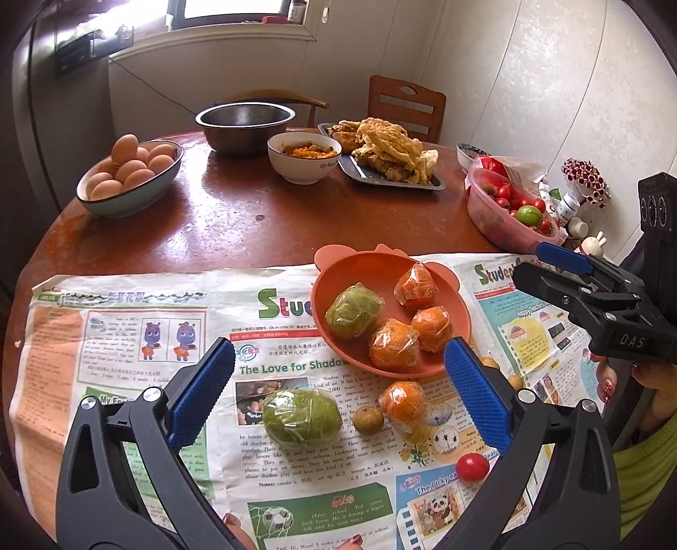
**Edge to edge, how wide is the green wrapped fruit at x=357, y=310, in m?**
I'd say 0.038 m.

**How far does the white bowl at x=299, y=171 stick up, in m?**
I'd say 0.048 m.

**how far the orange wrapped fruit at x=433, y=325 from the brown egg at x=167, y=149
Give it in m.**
Around 0.439 m, point to point.

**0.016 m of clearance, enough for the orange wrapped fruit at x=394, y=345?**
no

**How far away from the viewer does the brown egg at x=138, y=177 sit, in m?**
0.256 m or so.

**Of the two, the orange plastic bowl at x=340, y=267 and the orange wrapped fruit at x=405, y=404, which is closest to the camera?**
Closer: the orange wrapped fruit

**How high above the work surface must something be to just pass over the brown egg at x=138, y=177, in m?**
Its top is 0.054 m up.

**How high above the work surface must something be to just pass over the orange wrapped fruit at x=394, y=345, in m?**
It reaches 0.044 m.

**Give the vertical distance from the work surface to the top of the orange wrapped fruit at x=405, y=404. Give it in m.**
Its top is 0.036 m up.

